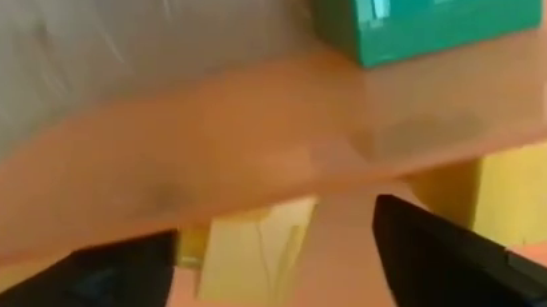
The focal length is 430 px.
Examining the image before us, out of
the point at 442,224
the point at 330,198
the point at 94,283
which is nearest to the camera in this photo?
the point at 94,283

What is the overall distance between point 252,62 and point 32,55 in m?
0.05

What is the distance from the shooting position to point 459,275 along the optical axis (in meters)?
0.07

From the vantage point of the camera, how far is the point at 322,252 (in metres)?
0.14

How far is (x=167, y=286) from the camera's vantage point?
82mm

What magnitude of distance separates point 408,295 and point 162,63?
75mm

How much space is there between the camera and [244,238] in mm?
91

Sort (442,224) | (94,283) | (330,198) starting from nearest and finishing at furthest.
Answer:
(94,283) → (442,224) → (330,198)

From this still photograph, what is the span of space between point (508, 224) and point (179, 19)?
8.5 centimetres

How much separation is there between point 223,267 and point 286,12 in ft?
0.20

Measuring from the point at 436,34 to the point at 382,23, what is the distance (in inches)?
0.40

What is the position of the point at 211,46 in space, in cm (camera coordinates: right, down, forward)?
(-1.5, -2.6, 10.3)

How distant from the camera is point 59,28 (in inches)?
3.77

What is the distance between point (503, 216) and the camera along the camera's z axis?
3.68 inches

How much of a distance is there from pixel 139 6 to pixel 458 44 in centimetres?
6.7

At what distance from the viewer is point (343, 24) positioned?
0.08m

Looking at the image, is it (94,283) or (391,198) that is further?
(391,198)

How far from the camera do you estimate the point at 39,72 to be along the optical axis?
9.9 centimetres

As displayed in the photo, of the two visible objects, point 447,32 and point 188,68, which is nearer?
point 447,32

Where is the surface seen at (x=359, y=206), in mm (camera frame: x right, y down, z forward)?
(25, 15, 129)

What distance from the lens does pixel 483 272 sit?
0.221ft

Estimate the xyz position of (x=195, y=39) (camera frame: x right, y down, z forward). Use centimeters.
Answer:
(-1.9, -2.7, 10.2)
